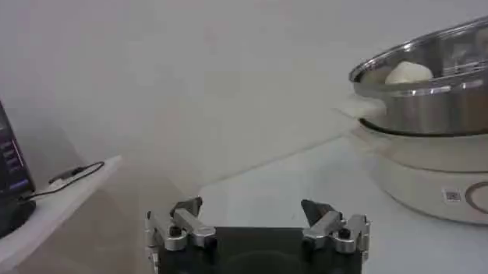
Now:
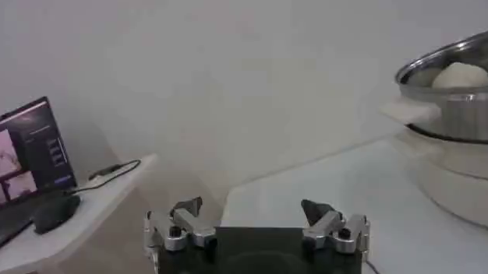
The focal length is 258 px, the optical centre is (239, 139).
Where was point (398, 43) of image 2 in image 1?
[357, 44]
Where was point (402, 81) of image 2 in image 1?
[355, 79]
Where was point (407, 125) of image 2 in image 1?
[359, 120]
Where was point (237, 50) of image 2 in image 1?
[203, 49]
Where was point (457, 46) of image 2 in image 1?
[404, 47]
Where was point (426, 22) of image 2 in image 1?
[381, 24]
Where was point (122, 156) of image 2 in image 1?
[85, 158]
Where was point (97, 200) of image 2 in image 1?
[55, 204]
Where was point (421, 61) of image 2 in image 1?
[373, 61]
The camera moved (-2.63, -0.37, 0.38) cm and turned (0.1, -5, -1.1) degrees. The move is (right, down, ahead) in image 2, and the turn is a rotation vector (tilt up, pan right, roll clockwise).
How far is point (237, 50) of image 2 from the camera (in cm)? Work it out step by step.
In image 1: (203, 49)
Lens distortion: small
Without the rotation = (203, 49) rotated by (-0.1, 5, 1.1) degrees = (227, 50)
Parallax in x = 227 − 237 = -10 px
Pixels from centre = 227 − 239 = -12 px
Depth = (focal length × move right − pixels from centre × move ahead) / parallax = (258 × (-2.63) − (-12) × 0.38) / (-10) = (-678.54 − (-4.56)) / (-10) = -673.98 / (-10) = 67.4 cm
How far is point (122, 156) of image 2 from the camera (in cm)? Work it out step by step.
In image 1: (85, 158)
Lens distortion: small
Without the rotation = (85, 158) rotated by (-0.1, 5, 1.1) degrees = (114, 155)
Parallax in x = 114 − 122 = -8 px, too small to triangulate
Depth by eye ≈ 84.8 cm
